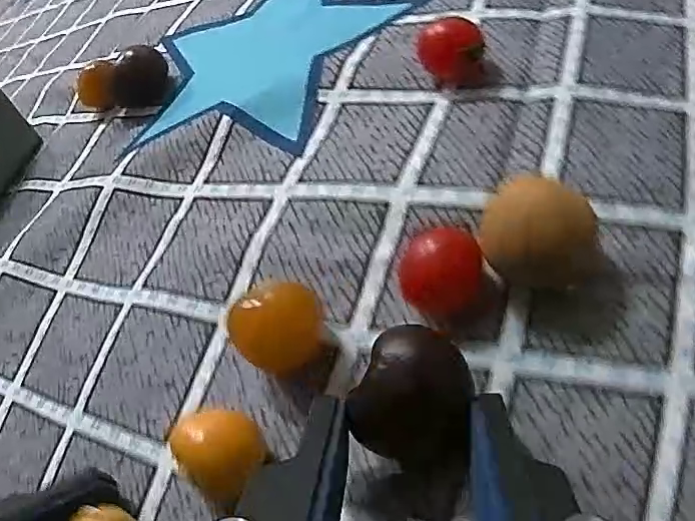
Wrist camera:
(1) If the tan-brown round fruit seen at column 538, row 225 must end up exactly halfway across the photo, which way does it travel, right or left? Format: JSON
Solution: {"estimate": "left"}
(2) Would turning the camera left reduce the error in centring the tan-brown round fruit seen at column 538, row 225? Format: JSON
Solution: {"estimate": "no"}
